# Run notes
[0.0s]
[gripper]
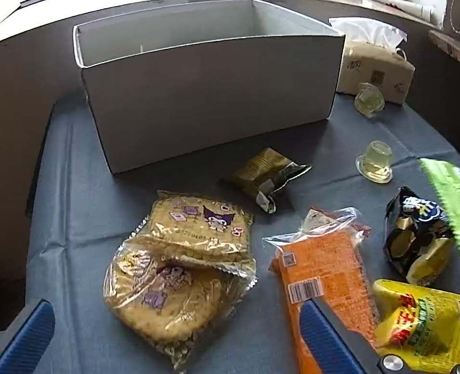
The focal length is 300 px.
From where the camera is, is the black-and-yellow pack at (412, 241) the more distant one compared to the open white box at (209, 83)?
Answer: no
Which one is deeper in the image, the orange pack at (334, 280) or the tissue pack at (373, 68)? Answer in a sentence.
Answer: The tissue pack lies farther out.
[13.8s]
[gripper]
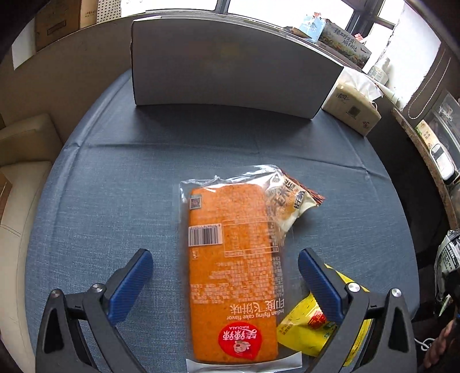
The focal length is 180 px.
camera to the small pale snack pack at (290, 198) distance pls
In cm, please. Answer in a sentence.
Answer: The camera is 14.0 cm from the small pale snack pack at (290, 198).
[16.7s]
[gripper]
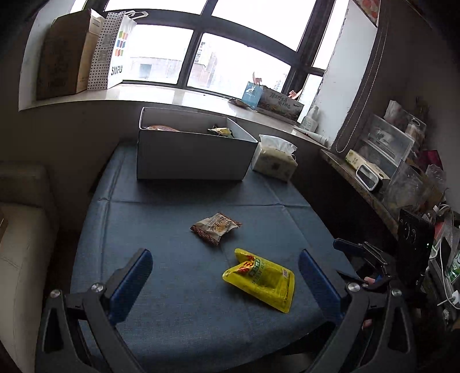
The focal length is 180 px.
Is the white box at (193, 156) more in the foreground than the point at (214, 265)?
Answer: no
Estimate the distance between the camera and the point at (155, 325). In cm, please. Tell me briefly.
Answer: About 15.5 cm from the camera.
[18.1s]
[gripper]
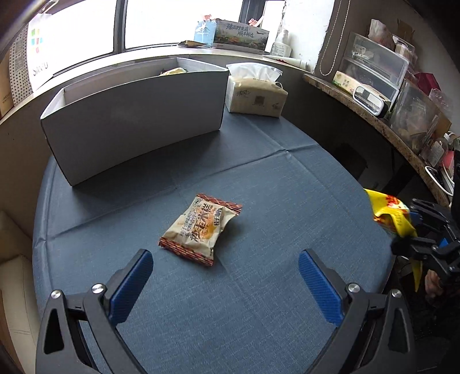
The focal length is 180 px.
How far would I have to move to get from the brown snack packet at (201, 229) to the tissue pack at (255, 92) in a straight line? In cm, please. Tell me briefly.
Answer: 33.5 cm or so.
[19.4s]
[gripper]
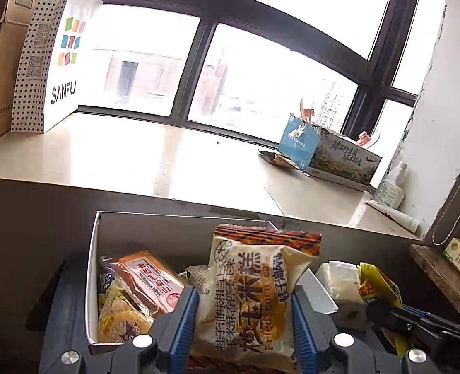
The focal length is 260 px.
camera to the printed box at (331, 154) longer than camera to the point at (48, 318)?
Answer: yes
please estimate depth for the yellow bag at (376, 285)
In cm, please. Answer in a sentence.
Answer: The yellow bag at (376, 285) sits about 15.6 cm away.
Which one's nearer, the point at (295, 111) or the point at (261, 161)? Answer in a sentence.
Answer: The closer one is the point at (261, 161).
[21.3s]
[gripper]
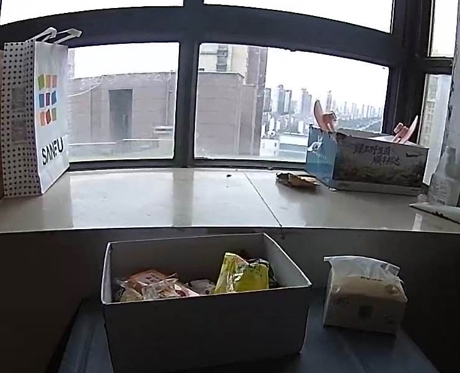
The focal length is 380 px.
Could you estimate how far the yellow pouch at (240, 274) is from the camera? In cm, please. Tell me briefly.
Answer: Approximately 57.7 cm.
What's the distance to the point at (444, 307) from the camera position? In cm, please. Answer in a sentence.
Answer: It's roughly 80.0 cm from the lens.
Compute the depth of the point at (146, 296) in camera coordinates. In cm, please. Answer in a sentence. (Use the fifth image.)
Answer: I'd say 26.3 cm.
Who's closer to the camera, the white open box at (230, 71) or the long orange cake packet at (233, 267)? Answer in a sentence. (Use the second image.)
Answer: I'd say the long orange cake packet.
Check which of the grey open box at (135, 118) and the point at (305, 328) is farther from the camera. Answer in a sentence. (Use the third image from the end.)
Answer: The grey open box at (135, 118) sits farther back.
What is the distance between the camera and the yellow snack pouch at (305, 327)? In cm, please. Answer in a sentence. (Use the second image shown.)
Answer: The yellow snack pouch at (305, 327) sits about 8.7 cm away.
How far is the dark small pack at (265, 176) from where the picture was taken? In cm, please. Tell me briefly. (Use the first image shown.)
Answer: Estimated at 25.7 cm.
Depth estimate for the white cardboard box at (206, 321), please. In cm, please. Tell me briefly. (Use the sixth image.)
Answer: Approximately 48.4 cm.
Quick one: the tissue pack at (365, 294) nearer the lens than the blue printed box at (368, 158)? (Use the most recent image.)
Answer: yes
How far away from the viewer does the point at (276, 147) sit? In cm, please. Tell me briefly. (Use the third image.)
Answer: Estimated at 57.5 cm.
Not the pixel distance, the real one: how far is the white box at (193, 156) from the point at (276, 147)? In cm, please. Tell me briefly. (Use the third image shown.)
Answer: approx 30.7 cm
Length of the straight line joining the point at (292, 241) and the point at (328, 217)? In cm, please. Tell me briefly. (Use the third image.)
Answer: About 109.8 cm, straight-line.
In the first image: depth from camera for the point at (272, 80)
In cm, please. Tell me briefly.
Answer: Somewhere near 30.0 cm.
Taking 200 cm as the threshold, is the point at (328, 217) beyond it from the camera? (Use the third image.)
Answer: no
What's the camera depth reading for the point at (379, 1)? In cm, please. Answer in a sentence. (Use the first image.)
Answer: The camera is 64.5 cm from the point at (379, 1).
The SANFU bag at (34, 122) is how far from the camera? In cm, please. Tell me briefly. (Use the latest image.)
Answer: Approximately 85.7 cm.
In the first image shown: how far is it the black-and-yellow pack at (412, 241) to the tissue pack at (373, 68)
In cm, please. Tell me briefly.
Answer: Around 31.1 cm, point to point.
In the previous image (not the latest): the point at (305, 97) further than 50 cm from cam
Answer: yes
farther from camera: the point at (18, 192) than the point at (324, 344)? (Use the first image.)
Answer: yes
